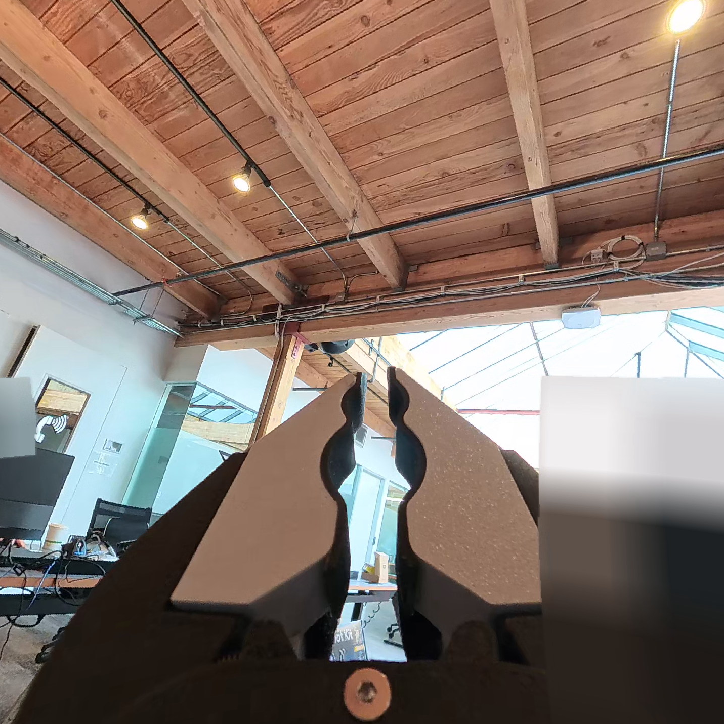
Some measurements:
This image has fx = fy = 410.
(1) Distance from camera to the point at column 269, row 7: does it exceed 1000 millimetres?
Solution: yes
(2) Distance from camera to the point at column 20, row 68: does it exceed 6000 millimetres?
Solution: no
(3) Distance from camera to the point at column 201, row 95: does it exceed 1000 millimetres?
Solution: yes
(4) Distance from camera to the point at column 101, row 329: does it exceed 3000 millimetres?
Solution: yes
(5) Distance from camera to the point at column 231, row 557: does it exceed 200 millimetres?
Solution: no
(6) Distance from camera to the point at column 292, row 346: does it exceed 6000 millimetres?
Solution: no
